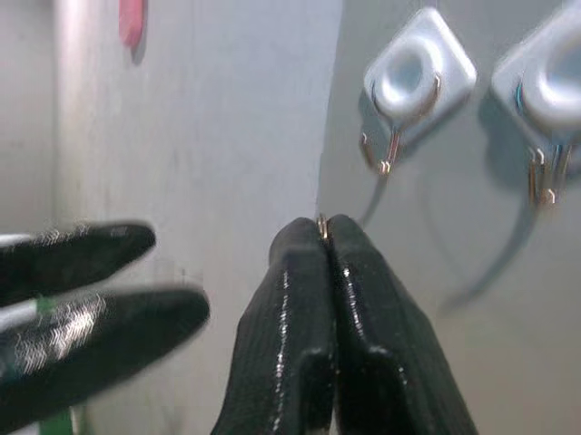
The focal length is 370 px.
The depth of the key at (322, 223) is 3.8 inches.
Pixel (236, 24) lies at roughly 11.2 inches from the camera.
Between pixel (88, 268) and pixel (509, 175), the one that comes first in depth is pixel (509, 175).
